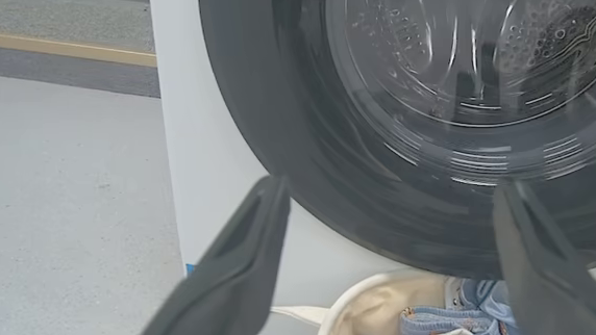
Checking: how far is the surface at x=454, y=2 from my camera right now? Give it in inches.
Roughly 16.2 inches from the viewpoint.
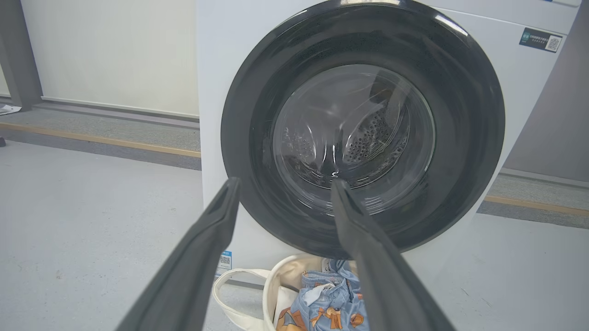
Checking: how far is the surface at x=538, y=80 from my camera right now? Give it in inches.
Roughly 14.1 inches from the viewpoint.
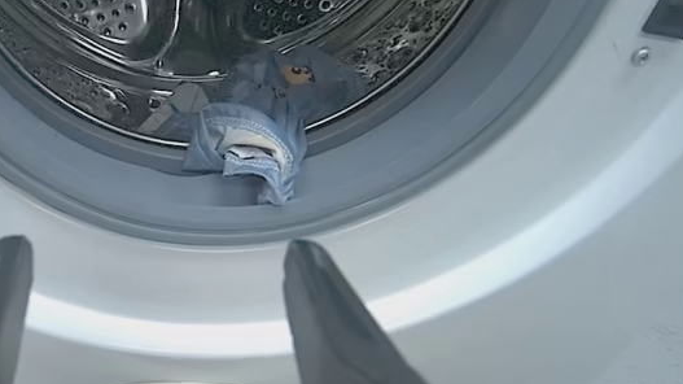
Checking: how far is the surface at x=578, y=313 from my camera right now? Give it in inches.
Roughly 17.0 inches from the viewpoint.
